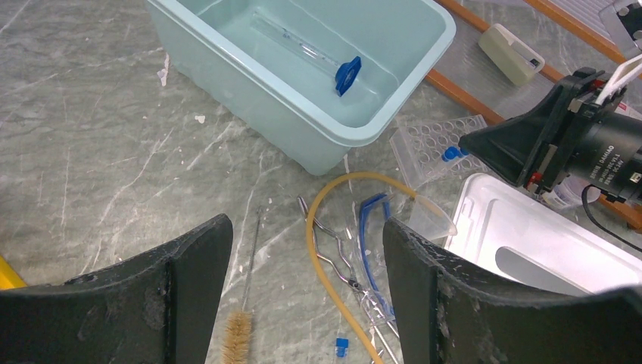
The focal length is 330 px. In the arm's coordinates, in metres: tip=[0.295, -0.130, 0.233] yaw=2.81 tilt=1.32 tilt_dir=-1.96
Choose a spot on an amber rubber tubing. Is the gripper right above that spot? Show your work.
Amber rubber tubing: at (356, 177)
Where the gripper would land: (267, 285)
Gap right in the image ~ 0.100 m
Gap up in the image ~ 0.134 m
Image right, in the arm's axes = (cos(yaw), sin(yaw)) = (cos(2.81), sin(2.81)) = (-0.946, 0.326)
Image up, in the arm's axes = (-sin(yaw), cos(yaw)) = (-0.326, -0.946)
Move = gap right * image right + gap up * image up = 0.100 * (-0.946, 0.326) + 0.134 * (-0.326, -0.946) = (-0.138, -0.094) m
Target = tip + move = (0.295, -0.130) + (-0.138, -0.094) = (0.157, -0.224) m
Length of the move = sqrt((-0.138)**2 + (-0.094)**2) = 0.167 m
Lined up (within 0.02 m)? 0.167 >= 0.02, so no
